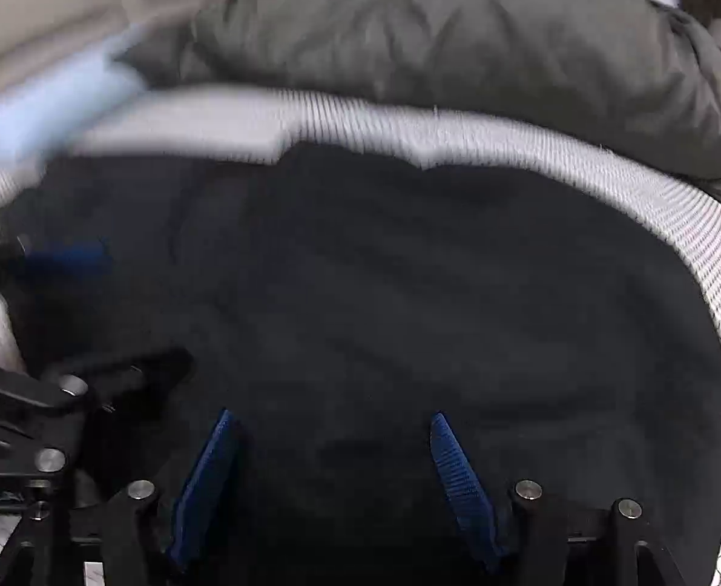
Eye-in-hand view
<question>Find the difference in distance from the camera, the spot at (465,41) versus the spot at (68,476).
A) 25.0 in
B) 11.7 in
C) 5.4 in
D) 53.7 in</question>
<answer>B) 11.7 in</answer>
<question>Find the difference in distance from the camera, the spot at (232,66) versus the spot at (31,260).
A) 7.5 in
B) 32.6 in
C) 15.6 in</question>
<answer>C) 15.6 in</answer>
<question>Find the difference in distance from the camera, the spot at (186,112) versus the spot at (117,433).
A) 29.5 in
B) 14.7 in
C) 20.8 in</question>
<answer>B) 14.7 in</answer>
<question>The spot at (30,381) — depth?
A) 1.7 in
B) 3.0 in</question>
<answer>B) 3.0 in</answer>
